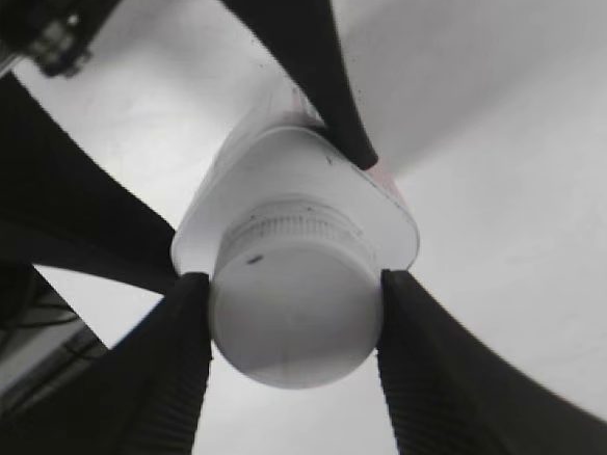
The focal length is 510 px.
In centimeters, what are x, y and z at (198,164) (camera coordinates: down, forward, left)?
(-2.8, 22.9, 4.8)

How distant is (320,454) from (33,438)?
0.827ft

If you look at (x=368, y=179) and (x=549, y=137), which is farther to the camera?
(x=549, y=137)

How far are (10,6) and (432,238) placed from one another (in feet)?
0.65

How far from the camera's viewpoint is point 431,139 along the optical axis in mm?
219

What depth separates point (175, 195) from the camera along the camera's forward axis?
236 mm

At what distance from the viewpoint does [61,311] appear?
0.64 metres

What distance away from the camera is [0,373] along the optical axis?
58.5 cm

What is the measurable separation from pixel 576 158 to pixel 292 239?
0.545ft

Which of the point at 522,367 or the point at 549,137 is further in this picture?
the point at 522,367

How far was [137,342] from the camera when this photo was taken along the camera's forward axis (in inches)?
3.46

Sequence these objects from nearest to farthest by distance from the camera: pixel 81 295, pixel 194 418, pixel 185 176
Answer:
pixel 194 418 → pixel 185 176 → pixel 81 295

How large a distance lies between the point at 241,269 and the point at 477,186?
0.494 feet

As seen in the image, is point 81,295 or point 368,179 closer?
point 368,179

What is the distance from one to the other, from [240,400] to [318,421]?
0.143 ft

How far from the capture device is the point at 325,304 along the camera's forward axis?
11.0cm

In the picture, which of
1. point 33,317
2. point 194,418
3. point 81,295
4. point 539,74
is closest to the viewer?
point 194,418

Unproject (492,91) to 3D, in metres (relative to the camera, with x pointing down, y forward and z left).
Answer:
(-0.056, 0.209, -0.078)

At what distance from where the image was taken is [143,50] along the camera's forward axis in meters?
0.21

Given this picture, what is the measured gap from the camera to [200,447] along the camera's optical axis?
294 mm

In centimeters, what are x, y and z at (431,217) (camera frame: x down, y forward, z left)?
(-0.5, 23.2, -5.8)

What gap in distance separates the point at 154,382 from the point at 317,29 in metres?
0.07

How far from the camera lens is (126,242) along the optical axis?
0.428 ft
